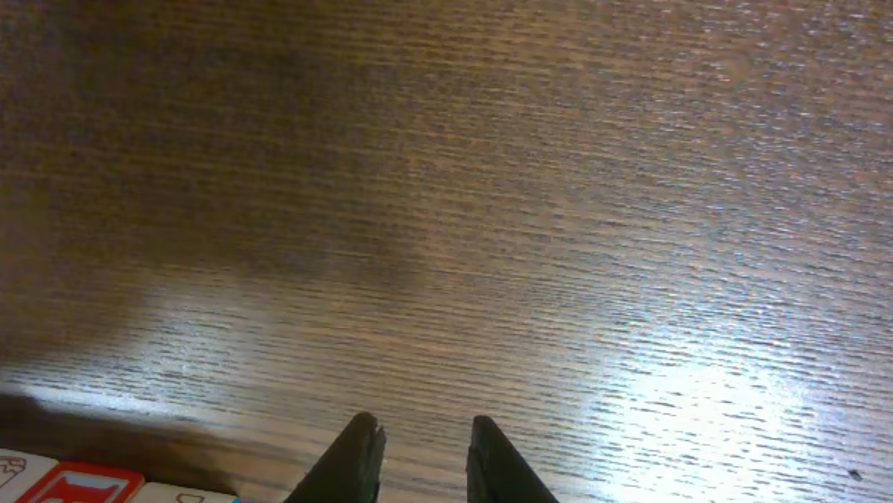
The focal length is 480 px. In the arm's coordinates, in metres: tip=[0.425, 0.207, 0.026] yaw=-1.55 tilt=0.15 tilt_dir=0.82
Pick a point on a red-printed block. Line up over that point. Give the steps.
Red-printed block: pixel (74, 500)
Spot straight below the gripper: (433, 355)
Error right in the image ≈ -0.106 m
Error up in the image ≈ -0.050 m
Image right, in the arm's axes = (cos(yaw), sin(yaw)) = (cos(-1.55), sin(-1.55)) = (0.021, -1.000)
Image up, in the arm's axes = (-sin(yaw), cos(yaw)) = (1.000, 0.021)
Move = error right × image right + error up × image up = -0.106 × (0.021, -1.000) + (-0.050) × (1.000, 0.021) = (-0.052, 0.105) m
Target = tip + move = (0.425, 0.207) + (-0.052, 0.105) = (0.373, 0.312) m
Distance to move = √((-0.052)² + 0.105²) = 0.117 m
Lined up before moving (within 0.02 m)? 0.117 ≥ 0.02, so no
